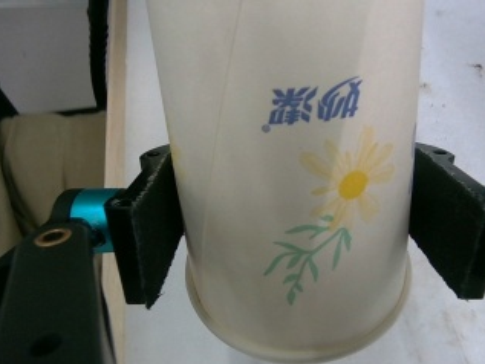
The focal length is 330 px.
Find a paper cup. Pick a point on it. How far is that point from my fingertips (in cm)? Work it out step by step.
Where the fingertips would meet: at (292, 202), depth ≈ 11.2 cm
Paper cup: at (289, 74), depth ≈ 6.3 cm
Forward = object depth - fingertip depth = 6.3 - 11.2 = -4.9 cm
Right of the fingertips ≈ -0.4 cm
Down from the fingertips ≈ -2.7 cm
Distance = √(forward² + right² + down²) = √((-4.9)² + (-0.4)² + (-2.7)²) = 5.6 cm
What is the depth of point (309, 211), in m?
0.073
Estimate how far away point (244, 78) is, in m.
0.064
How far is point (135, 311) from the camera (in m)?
0.167
